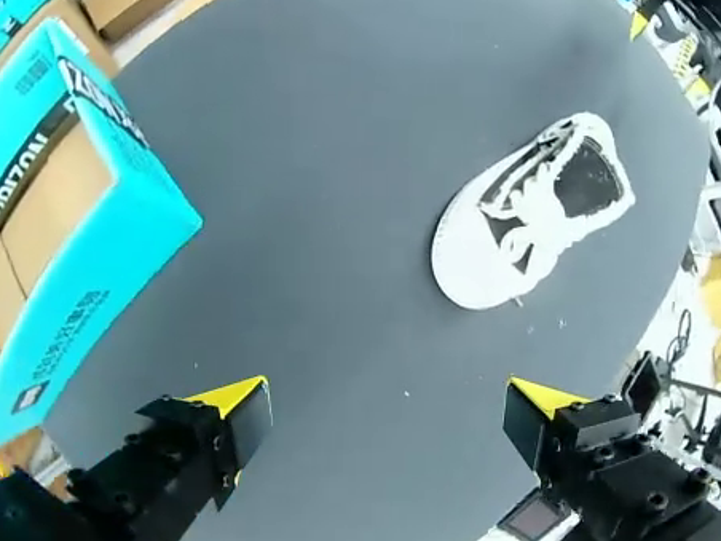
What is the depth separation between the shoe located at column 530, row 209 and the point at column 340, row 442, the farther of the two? 5.3 cm
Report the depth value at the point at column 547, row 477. 6.4 cm
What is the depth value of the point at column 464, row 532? 30.2 cm
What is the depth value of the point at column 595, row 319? 32.4 cm
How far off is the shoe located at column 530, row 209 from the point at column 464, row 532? 37.1 cm
